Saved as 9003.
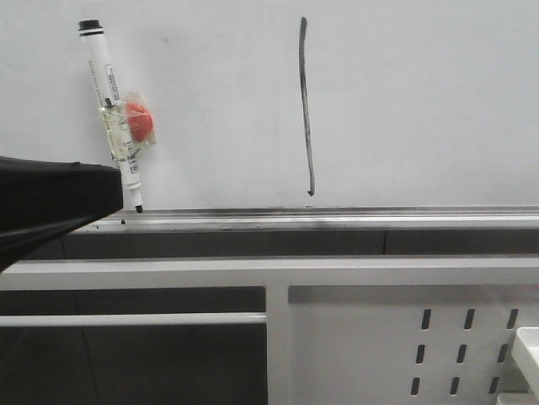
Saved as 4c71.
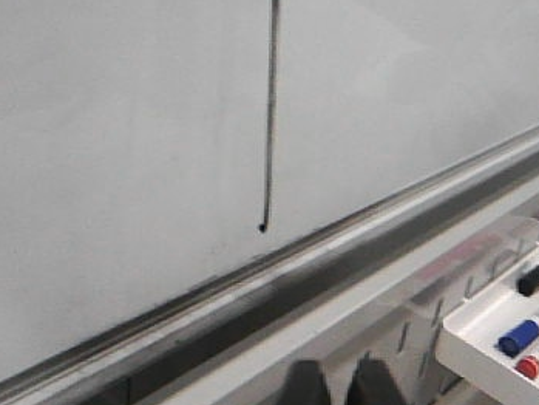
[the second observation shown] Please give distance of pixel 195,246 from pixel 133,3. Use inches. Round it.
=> 3 in
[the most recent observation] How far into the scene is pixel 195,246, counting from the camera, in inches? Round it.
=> 10 in
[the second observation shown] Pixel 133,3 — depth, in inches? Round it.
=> 8 in
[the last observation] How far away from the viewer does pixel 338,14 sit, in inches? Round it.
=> 11 in
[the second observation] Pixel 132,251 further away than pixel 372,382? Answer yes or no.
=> Yes
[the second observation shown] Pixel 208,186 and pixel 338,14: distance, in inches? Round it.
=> 3 in
